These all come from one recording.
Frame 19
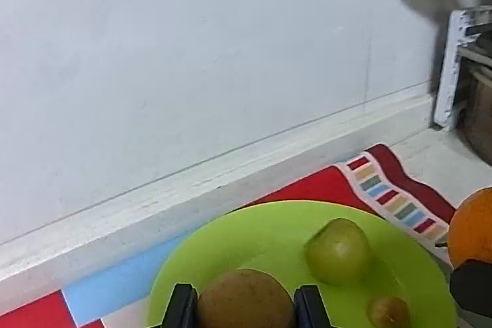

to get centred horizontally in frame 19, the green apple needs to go left.
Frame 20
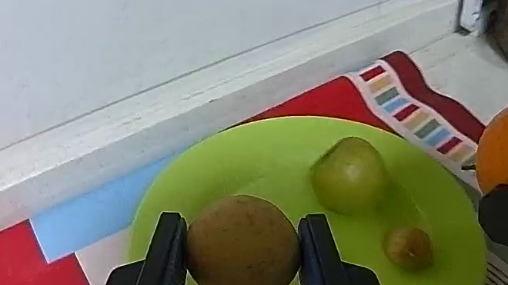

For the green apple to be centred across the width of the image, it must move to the left.
